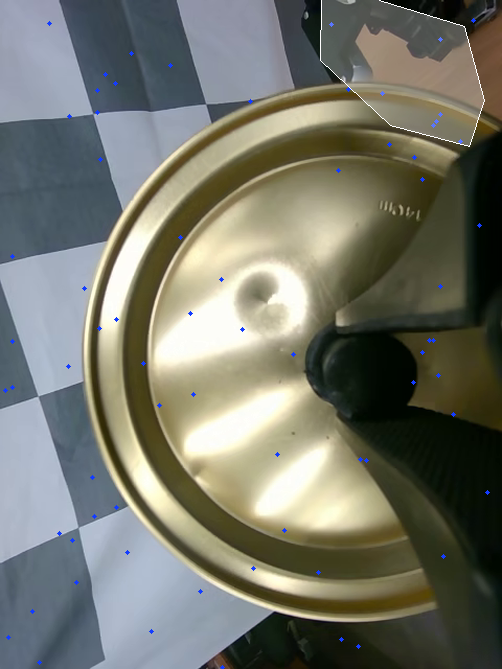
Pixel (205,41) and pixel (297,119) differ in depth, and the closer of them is pixel (297,119).
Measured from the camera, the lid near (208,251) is 15.1 cm away.
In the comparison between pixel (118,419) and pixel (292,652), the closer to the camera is pixel (118,419).
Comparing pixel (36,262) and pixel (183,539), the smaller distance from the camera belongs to pixel (183,539).
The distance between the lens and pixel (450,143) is 13.5 cm.
